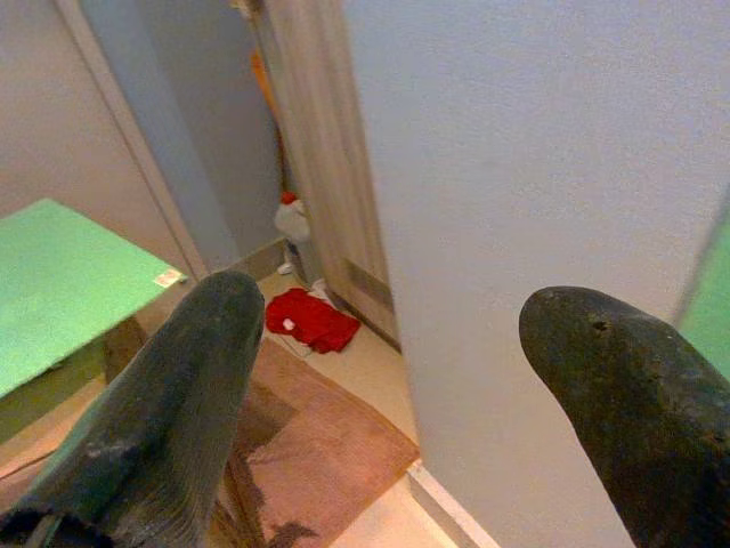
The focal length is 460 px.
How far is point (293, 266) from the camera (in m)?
1.241
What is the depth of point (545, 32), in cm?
24.6
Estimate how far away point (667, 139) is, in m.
0.221
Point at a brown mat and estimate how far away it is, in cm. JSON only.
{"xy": [331, 440], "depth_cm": 90.3}
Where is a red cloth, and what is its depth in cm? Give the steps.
Pixel: (311, 321)
Endpoints: (300, 343), (322, 299)
Size in pixels = sqrt((322 - 300)**2 + (343 - 299)**2) = 49 px
Physical size ~ 12.4 cm
Distance = focal length * physical size / size in pixels = 460 * 12.4 / 49 = 116.4 cm
